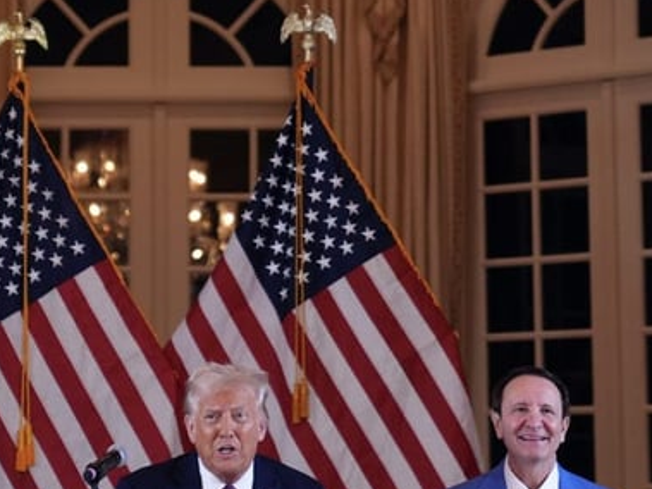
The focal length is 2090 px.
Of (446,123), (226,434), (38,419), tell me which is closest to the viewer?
(226,434)

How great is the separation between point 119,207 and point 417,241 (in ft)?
4.39

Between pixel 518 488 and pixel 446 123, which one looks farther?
pixel 446 123

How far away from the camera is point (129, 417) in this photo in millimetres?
7231

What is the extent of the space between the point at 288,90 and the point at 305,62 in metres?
1.29

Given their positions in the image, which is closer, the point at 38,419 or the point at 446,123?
the point at 38,419

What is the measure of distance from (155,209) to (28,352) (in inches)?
72.2

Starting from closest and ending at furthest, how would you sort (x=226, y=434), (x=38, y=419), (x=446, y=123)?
(x=226, y=434), (x=38, y=419), (x=446, y=123)

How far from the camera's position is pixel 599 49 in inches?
348

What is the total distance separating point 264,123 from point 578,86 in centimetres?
134

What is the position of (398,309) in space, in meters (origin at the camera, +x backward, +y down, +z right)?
(-7.36, 0.23, 0.25)

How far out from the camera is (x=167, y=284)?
8.91m

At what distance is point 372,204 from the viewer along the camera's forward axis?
7.46m

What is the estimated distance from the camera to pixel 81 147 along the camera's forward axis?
29.6 ft

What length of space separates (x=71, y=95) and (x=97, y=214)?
52 cm

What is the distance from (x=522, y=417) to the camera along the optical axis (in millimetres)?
5183

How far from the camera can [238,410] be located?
5.04 m

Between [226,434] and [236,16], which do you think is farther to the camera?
[236,16]

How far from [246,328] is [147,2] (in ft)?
7.26

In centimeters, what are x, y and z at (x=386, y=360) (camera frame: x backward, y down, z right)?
(-733, 41, 21)

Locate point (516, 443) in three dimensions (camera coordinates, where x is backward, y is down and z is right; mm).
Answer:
(-5206, 491, 471)

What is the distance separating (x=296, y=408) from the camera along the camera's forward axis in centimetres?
728

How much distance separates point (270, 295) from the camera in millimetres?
7395
